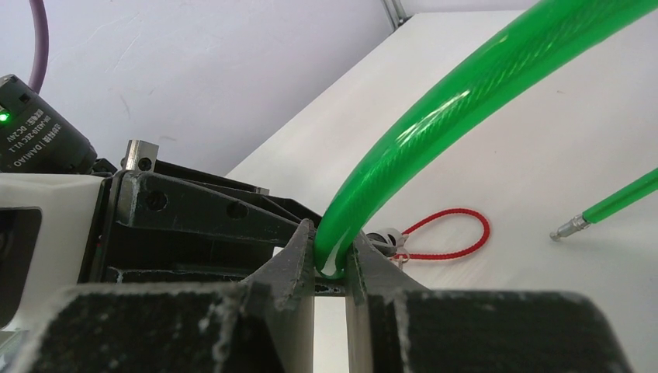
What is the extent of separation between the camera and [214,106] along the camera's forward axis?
2.338 feet

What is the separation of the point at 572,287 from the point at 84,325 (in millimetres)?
325

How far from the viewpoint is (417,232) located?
1.227ft

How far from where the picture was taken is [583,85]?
0.39 meters

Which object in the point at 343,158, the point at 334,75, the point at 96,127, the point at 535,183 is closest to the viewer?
the point at 535,183

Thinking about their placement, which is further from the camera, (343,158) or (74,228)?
(343,158)

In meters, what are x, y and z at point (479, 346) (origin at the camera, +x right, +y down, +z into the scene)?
(0.014, 0.015, 0.031)

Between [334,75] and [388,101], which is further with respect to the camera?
[334,75]

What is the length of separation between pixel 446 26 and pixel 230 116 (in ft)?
1.59

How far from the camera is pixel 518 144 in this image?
38.4 centimetres

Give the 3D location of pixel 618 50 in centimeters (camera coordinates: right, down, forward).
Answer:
(34.9, -16.6, 40.3)

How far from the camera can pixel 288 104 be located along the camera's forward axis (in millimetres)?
789

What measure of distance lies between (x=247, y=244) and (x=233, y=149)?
639 millimetres

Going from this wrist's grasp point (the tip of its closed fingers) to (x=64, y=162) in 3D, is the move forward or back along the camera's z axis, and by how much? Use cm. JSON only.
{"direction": "forward", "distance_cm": 2.6}

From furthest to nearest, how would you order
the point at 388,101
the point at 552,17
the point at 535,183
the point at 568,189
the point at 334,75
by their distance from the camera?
the point at 334,75
the point at 388,101
the point at 535,183
the point at 568,189
the point at 552,17

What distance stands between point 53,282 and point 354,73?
67.8 cm

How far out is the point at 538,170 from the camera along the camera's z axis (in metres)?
0.35

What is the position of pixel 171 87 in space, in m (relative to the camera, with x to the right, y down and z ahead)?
(-0.320, -0.198, 0.660)

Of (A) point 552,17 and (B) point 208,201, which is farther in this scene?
(B) point 208,201

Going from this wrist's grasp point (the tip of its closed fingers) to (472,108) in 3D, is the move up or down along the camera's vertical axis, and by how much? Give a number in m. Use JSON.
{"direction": "up", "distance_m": 0.034}

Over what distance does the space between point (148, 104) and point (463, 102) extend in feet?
2.35

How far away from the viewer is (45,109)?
0.17 meters

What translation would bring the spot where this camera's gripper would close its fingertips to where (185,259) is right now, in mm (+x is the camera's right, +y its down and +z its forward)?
(-65, 15, 1)

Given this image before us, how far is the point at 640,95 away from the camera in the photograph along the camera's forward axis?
348 mm

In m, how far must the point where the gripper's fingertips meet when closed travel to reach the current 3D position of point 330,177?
0.37

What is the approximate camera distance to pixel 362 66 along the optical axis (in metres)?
0.73

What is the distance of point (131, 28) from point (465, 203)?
634mm
